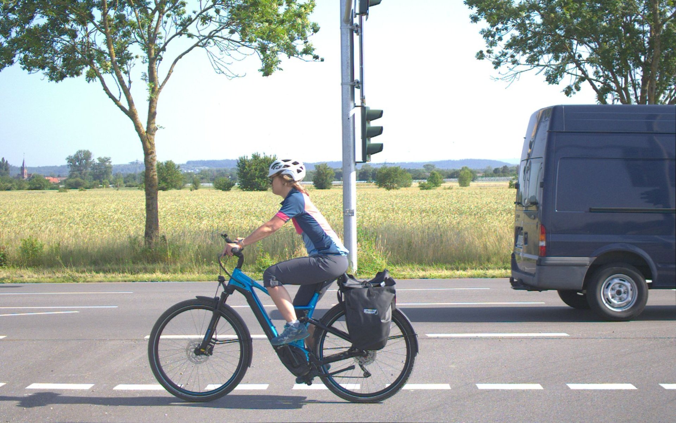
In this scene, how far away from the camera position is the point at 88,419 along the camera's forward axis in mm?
8093

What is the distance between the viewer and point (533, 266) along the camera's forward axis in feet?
46.4

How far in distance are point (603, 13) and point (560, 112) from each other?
66.1 ft

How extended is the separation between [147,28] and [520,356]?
26091 mm

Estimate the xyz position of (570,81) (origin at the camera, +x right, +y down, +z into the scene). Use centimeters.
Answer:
(737, -390, 3783)

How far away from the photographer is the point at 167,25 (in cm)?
3311

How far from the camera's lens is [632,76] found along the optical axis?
110 feet

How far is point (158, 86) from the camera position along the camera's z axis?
33202mm

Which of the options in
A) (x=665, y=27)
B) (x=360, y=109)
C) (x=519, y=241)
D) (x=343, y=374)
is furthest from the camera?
(x=665, y=27)

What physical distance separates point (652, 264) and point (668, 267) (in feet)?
0.64

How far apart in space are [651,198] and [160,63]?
2151cm

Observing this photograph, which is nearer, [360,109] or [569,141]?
[569,141]

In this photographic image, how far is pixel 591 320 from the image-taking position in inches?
558

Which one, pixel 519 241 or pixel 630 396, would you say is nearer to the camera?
pixel 630 396

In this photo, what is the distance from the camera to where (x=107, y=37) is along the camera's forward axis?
32.4m

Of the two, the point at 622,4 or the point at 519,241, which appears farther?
the point at 622,4

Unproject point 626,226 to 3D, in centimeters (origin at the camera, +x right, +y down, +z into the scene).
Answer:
(341, 22, 1416)

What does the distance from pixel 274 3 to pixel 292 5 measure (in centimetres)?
500

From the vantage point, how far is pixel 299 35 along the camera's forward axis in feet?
113

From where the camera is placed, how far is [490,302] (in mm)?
17107

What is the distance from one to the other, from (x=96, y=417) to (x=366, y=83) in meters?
17.3

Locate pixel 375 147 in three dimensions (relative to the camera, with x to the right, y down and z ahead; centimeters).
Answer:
(81, -121, 2496)

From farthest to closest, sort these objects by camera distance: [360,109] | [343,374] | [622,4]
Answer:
[622,4]
[360,109]
[343,374]
